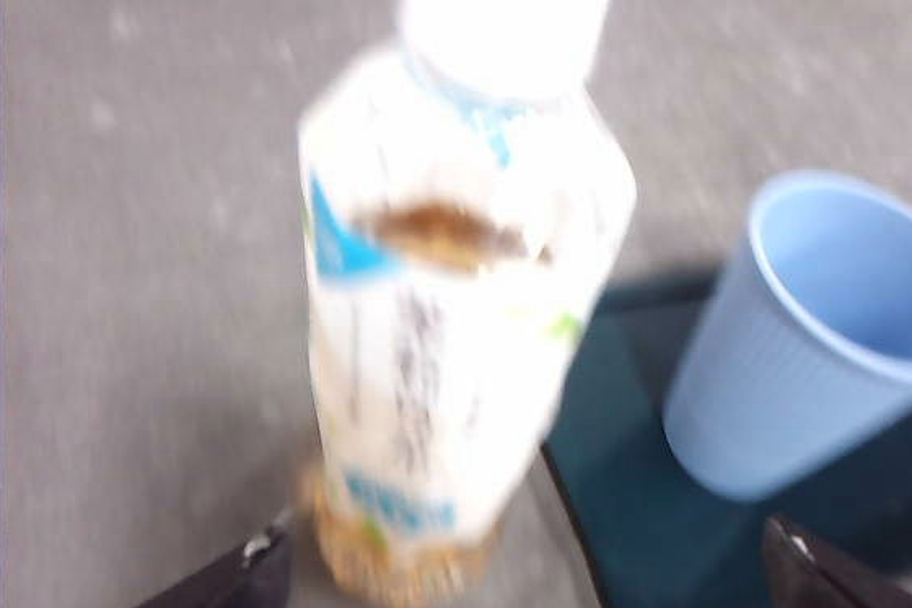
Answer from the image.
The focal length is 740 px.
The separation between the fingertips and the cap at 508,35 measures 7.9 centimetres.
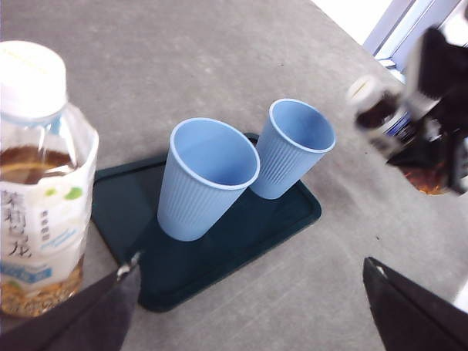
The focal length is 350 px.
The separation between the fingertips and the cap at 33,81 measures 11.6 centimetres.
